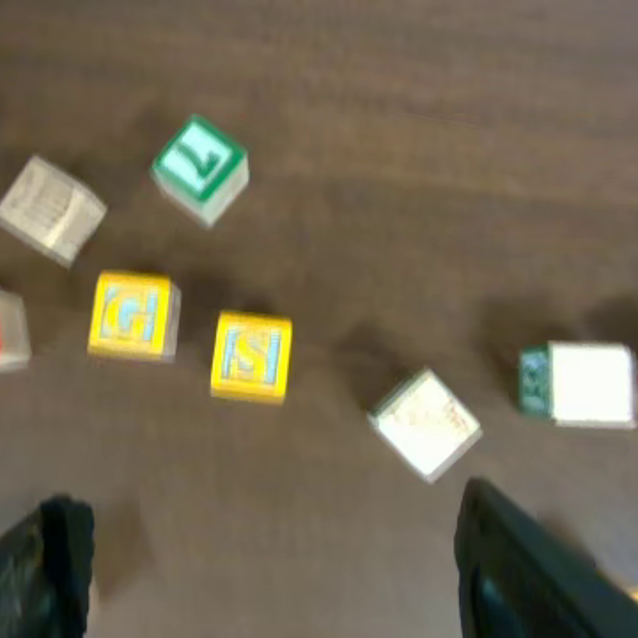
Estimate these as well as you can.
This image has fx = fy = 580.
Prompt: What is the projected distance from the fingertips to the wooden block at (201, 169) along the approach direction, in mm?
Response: 182 millimetres

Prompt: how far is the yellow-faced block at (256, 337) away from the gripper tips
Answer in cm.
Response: 14.4 centimetres

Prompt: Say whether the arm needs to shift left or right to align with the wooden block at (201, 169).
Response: left

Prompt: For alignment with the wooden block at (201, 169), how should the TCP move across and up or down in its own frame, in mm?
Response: 22 millimetres left, 21 millimetres up

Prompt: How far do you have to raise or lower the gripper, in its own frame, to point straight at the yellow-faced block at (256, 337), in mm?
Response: 38 millimetres down

